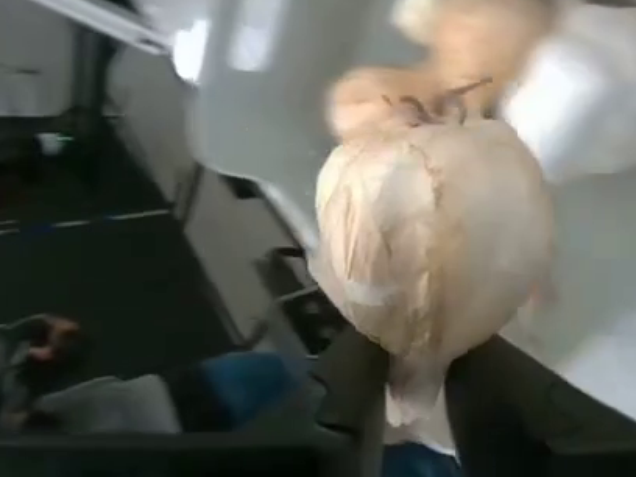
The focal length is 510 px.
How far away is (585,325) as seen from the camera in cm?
19.6

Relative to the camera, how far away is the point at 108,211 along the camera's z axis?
2.544 metres

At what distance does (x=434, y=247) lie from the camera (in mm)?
77

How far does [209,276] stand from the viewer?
2474mm

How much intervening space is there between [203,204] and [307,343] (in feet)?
7.230

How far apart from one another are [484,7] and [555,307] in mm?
123

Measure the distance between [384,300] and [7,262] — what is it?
8.192ft

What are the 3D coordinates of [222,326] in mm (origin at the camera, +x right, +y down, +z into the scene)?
(-421, 396, 2317)

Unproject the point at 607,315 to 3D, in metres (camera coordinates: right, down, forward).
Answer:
(0.115, 0.031, 0.190)

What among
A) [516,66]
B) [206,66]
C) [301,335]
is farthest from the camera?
[301,335]

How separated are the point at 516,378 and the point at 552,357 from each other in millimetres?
159

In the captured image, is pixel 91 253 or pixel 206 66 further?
pixel 91 253

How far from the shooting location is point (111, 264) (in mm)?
2352

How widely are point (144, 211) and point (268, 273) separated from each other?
243.4 cm

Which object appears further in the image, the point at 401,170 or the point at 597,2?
the point at 597,2

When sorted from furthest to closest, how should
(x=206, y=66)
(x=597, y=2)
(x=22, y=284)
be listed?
(x=22, y=284)
(x=206, y=66)
(x=597, y=2)

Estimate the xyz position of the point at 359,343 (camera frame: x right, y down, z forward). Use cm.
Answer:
(0.7, 1.8, 8.5)

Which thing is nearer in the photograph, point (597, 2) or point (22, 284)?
point (597, 2)

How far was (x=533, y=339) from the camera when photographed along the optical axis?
0.211m

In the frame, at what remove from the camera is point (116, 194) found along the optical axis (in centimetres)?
263.4

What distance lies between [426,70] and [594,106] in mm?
89

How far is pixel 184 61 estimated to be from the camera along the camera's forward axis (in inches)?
17.14

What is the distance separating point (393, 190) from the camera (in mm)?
79
